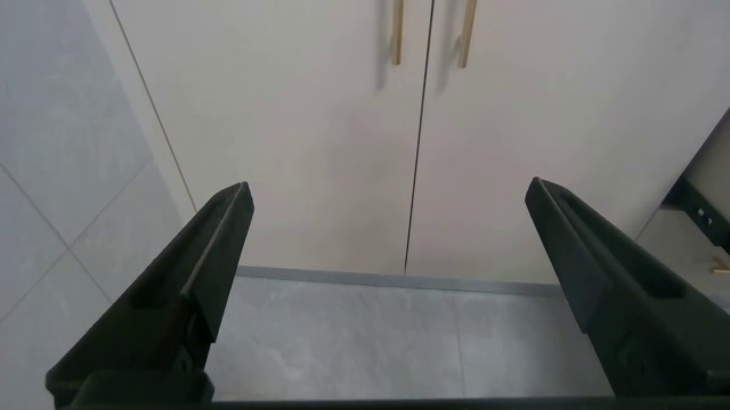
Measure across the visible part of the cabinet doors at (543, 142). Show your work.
True size ≈ 40.2 cm
Opposite edges: (420, 142), (703, 142)
Size in pixels = 703 − 420 = 283 px
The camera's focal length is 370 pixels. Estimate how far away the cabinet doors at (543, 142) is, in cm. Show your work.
Distance = focal length × true size ÷ size in pixels = 370 × 40.2 ÷ 283 = 52.6 cm
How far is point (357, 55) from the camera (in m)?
0.471
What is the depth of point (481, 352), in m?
0.784
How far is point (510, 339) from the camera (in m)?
0.803
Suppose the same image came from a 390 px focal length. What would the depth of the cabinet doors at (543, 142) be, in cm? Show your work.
Distance = focal length × true size ÷ size in pixels = 390 × 40.2 ÷ 283 = 55.4 cm
